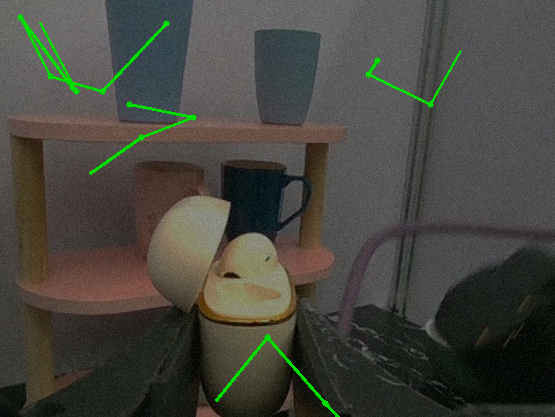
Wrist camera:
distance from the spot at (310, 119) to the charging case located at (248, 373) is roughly 0.823 m
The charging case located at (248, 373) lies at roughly 0.114 m from the camera.
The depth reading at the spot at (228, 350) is 0.113 m.
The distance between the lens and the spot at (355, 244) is 1.045 m.
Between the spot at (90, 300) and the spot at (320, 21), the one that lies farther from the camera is the spot at (320, 21).
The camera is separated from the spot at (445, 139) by 1.025 m.
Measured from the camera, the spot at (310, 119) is 0.914 m away.
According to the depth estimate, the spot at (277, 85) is 0.640 m from the camera.
